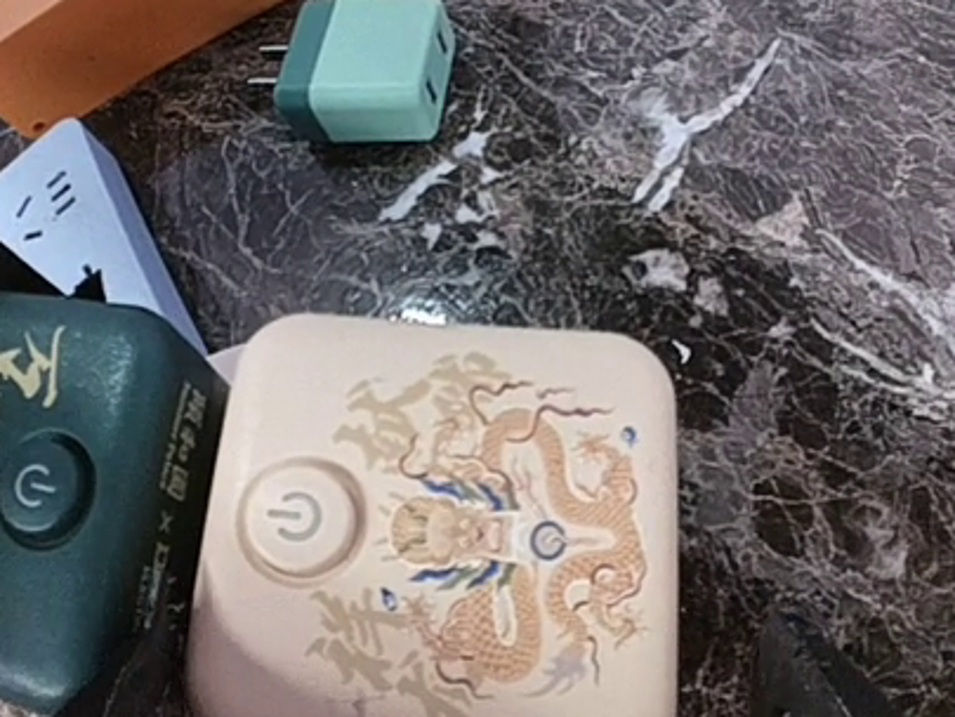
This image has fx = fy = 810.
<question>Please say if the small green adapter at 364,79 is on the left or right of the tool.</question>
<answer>Confirmed: left.</answer>
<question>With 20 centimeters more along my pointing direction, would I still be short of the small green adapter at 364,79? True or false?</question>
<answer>false</answer>
